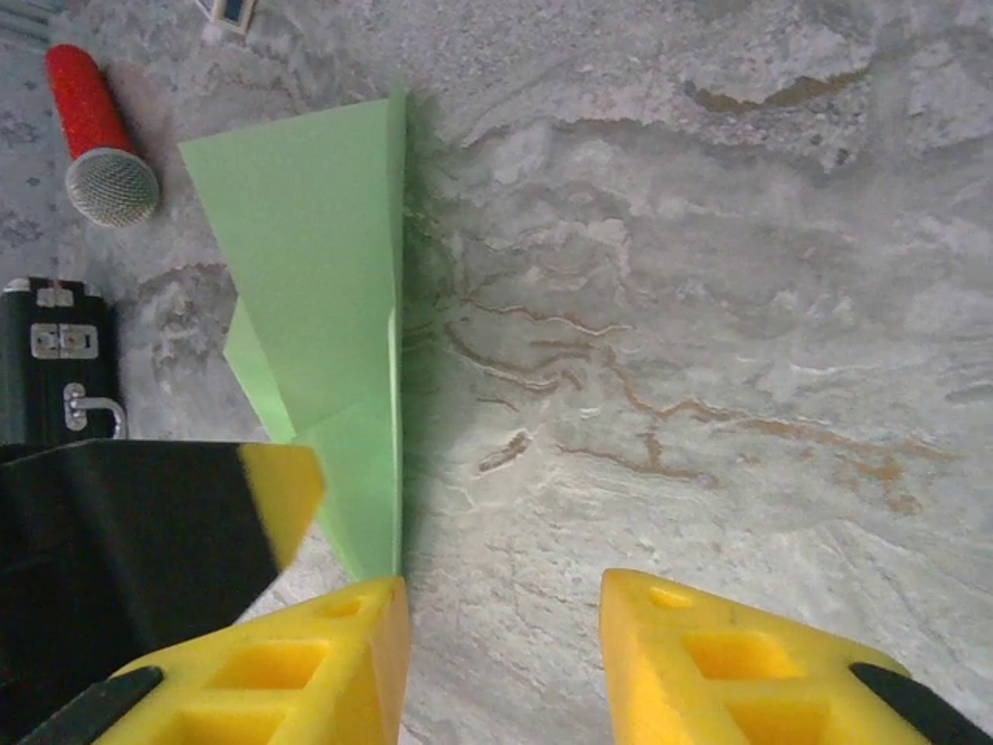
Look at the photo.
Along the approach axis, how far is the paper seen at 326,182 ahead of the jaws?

Around 17 centimetres.

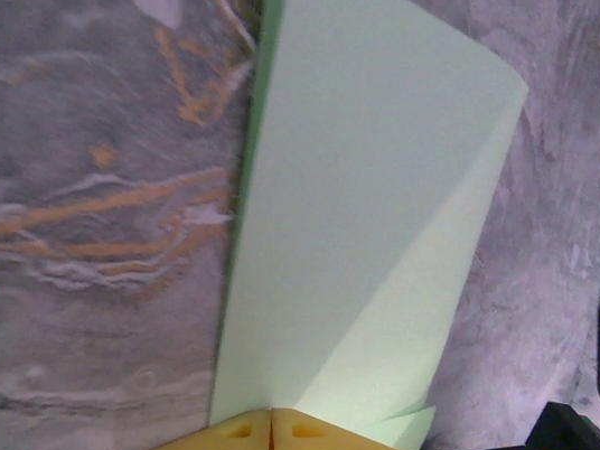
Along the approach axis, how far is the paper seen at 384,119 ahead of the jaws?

Around 3 centimetres.

